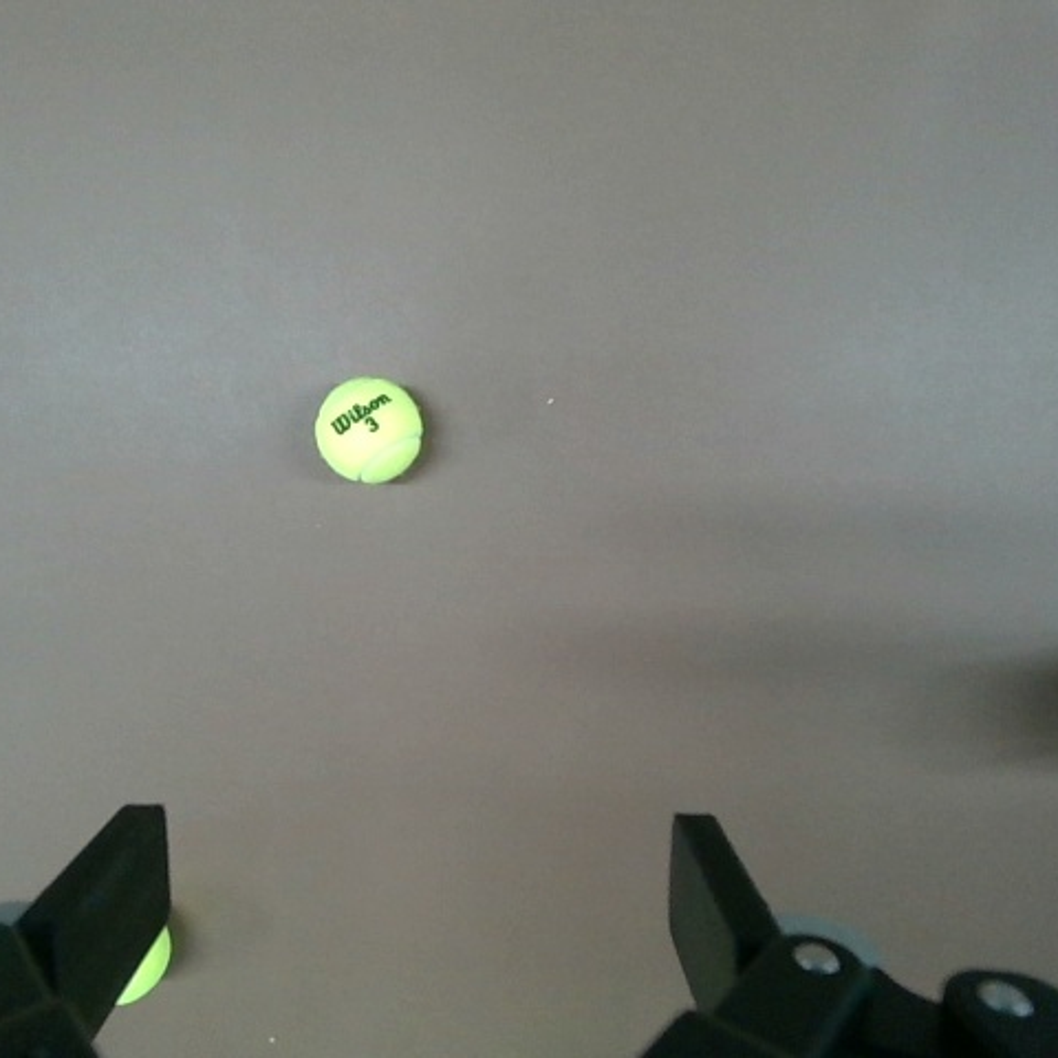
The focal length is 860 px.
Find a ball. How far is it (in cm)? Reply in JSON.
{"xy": [366, 424], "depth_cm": 53.5}
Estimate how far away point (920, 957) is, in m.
0.64
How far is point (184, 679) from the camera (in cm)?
62.3
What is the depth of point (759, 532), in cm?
59.7
